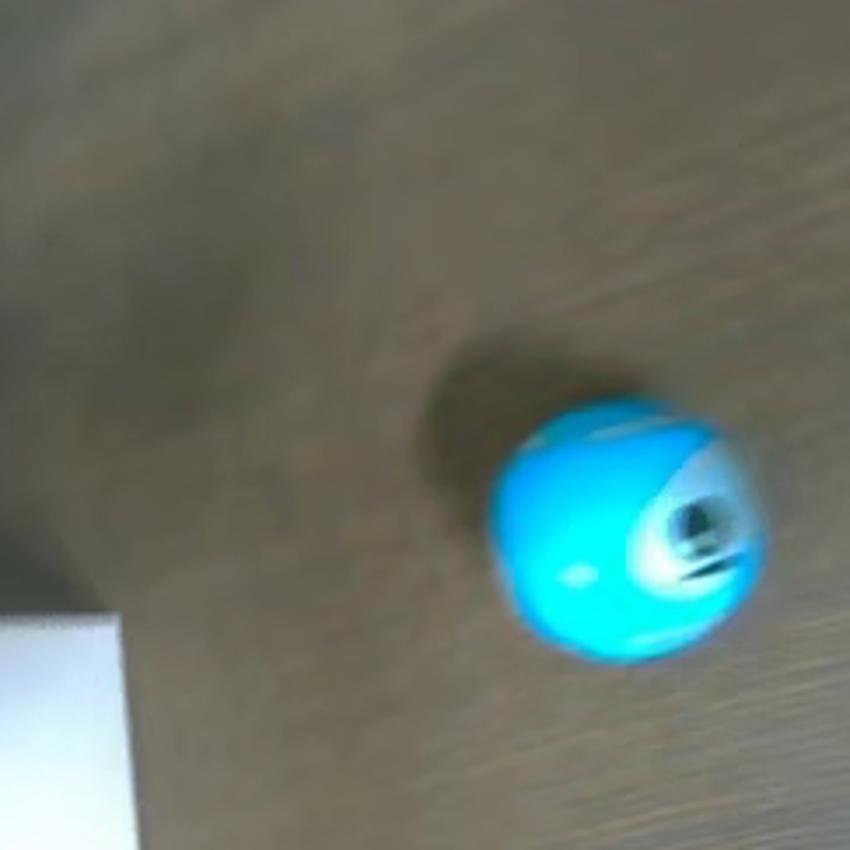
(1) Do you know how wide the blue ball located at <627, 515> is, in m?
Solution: 0.058
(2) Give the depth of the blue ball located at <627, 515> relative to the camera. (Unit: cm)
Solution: 24.3
